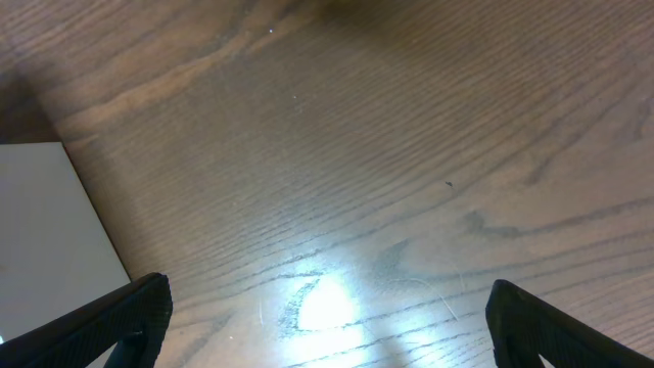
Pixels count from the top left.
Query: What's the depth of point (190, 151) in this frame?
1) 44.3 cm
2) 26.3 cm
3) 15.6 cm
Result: 2
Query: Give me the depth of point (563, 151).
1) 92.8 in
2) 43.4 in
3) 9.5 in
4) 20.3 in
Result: 3
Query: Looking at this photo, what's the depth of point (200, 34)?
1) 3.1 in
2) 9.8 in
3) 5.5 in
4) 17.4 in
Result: 2
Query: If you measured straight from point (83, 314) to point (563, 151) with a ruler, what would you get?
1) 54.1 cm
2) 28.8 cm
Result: 2
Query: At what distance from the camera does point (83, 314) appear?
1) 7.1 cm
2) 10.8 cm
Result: 1
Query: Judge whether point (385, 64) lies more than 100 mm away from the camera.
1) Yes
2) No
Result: 1
